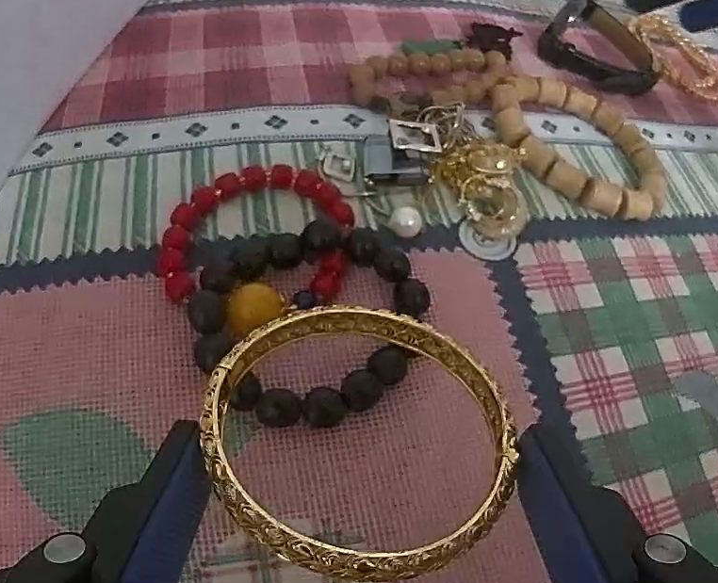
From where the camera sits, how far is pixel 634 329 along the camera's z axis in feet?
0.68

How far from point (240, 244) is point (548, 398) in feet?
0.38

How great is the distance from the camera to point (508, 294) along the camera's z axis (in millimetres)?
207

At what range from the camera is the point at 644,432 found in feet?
0.61

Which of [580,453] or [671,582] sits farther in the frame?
[580,453]

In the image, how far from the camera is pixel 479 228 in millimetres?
219

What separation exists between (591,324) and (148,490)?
0.17m

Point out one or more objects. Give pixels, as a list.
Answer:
- gold bangle (358,441)

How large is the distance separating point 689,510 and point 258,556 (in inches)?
5.72

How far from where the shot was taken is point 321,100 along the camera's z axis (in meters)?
0.24

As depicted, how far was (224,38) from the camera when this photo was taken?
0.26 metres

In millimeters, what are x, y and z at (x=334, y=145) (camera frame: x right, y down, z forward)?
(-10, -59, 232)

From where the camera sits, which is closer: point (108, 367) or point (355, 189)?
point (108, 367)

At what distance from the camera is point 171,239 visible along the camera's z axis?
0.619 ft

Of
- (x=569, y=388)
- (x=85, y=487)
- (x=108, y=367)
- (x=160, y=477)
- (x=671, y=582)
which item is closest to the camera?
(x=671, y=582)

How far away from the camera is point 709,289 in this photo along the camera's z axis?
22.7cm

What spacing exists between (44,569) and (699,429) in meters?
0.21

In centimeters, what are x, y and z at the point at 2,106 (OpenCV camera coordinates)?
(-13.4, -6.9, 18.1)
